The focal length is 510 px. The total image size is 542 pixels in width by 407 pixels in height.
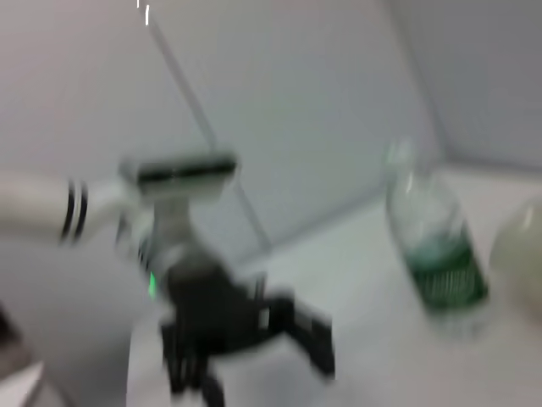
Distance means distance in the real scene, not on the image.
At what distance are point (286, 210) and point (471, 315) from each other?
47.2cm

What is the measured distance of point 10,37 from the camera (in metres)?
0.715

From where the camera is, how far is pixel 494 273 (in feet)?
1.660

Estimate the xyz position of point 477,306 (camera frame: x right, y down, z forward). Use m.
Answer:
(0.164, 0.083, 0.422)

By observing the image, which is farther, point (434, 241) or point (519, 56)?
point (519, 56)

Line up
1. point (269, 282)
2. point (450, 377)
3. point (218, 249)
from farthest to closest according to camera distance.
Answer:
point (218, 249) > point (269, 282) > point (450, 377)

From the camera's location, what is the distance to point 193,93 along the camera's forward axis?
0.791m

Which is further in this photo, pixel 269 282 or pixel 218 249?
pixel 218 249

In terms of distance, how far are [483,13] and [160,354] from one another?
1.928 feet

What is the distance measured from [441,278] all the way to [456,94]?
46.9 cm

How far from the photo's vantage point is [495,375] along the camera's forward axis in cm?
37.7

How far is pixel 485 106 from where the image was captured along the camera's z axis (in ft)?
2.438

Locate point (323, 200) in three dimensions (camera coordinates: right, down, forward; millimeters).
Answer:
(81, -7, 878)

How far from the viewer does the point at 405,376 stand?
1.368 feet

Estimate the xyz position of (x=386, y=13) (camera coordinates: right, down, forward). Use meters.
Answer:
(0.179, -0.313, 0.843)

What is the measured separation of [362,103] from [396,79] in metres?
0.073

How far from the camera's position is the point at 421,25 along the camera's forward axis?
793 mm

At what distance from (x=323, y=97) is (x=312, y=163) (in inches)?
4.31

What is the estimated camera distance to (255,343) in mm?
380

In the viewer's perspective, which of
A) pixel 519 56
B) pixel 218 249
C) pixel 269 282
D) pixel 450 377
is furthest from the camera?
pixel 218 249

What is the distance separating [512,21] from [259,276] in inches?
17.69

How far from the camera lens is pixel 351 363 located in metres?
0.464

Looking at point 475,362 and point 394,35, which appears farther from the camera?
point 394,35
